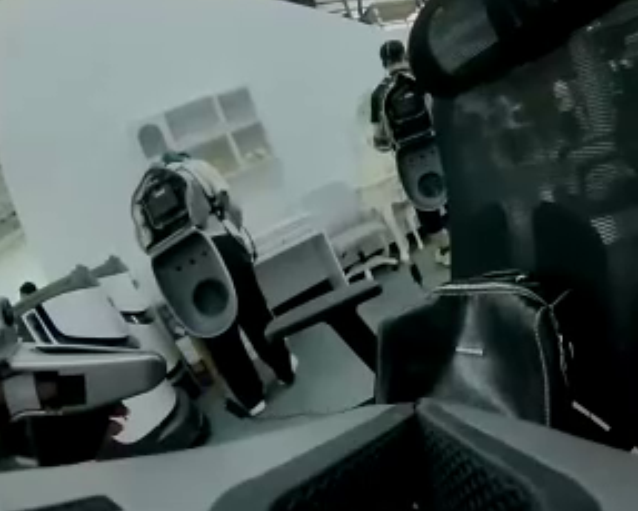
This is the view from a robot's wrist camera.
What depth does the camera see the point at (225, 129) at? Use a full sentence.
The distance from the camera to the point at (225, 129) is 262 centimetres.
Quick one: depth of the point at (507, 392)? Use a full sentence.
In this image, the depth of the point at (507, 392) is roughly 28 centimetres.
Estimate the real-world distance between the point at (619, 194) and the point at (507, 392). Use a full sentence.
Going straight from the point at (619, 194) to the point at (507, 392) covers 22 centimetres.
